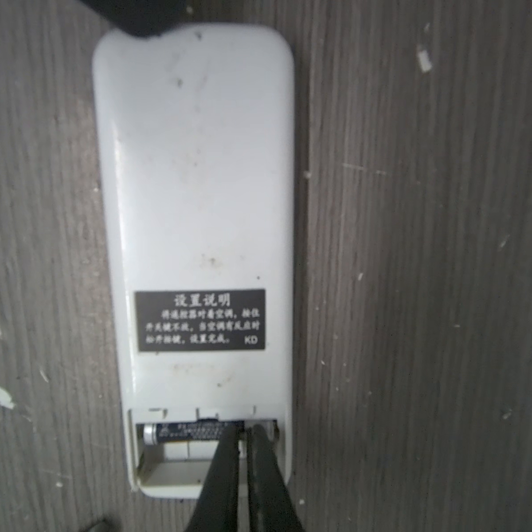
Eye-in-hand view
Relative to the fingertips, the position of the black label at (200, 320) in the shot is higher.
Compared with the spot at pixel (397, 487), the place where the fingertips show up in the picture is higher.
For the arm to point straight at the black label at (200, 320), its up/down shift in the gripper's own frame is 0.038m up.
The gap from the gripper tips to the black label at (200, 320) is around 0.040m.
